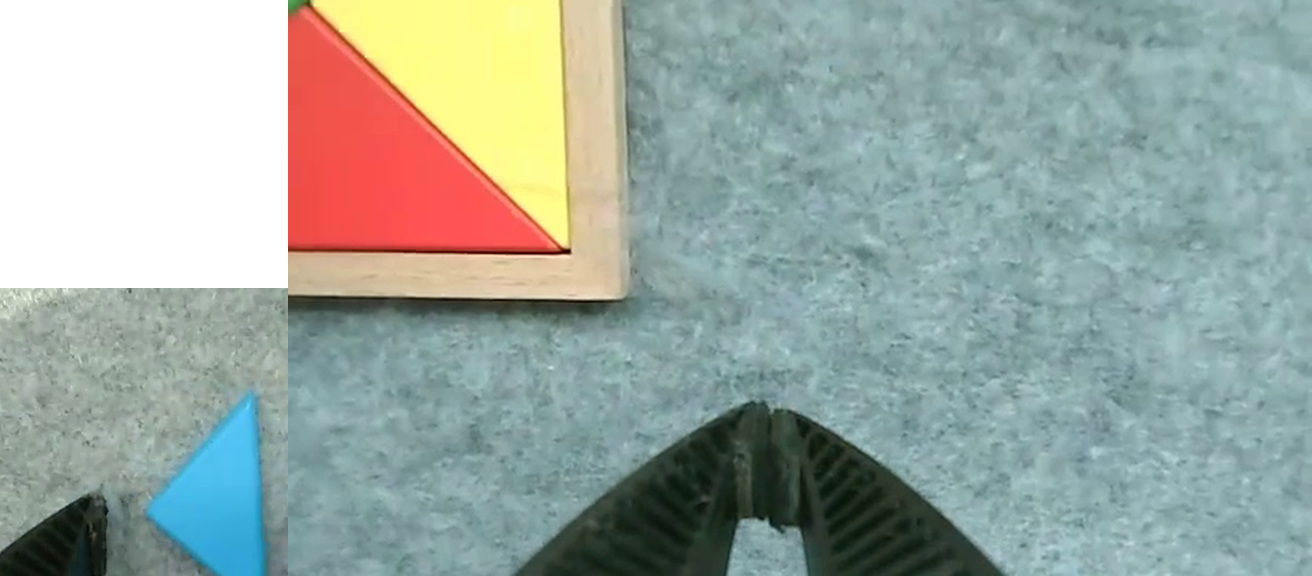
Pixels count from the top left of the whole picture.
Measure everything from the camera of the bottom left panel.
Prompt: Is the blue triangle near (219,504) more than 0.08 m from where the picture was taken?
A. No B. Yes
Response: B

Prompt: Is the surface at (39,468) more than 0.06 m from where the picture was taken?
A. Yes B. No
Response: A

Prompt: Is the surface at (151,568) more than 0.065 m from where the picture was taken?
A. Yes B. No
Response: A

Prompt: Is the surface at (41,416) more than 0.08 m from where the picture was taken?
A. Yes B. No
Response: A

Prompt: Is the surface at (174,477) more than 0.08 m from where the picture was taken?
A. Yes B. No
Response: A

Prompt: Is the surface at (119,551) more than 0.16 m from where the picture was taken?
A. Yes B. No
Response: B

